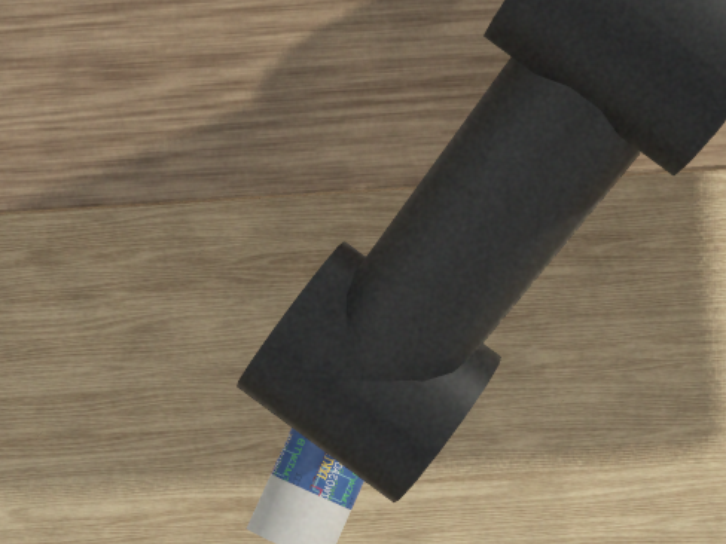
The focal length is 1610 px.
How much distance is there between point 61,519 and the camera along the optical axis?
185.9 cm

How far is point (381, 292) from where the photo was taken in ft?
2.747

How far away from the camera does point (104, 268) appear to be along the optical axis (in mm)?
1865

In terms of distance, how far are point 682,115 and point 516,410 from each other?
3.827ft

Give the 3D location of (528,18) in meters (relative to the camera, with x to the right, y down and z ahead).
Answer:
(0.074, -0.113, 0.718)

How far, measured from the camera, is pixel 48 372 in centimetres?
186.3

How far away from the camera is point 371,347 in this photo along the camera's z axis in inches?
33.42

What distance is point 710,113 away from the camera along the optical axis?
705mm

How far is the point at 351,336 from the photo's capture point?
0.857 m

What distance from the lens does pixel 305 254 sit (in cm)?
186.2

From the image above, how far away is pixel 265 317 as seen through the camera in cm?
186.1

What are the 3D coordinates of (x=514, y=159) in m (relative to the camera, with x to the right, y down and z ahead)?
(0.072, -0.054, 0.765)

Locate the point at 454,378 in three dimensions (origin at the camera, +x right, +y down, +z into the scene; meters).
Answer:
(0.049, 0.057, 0.863)
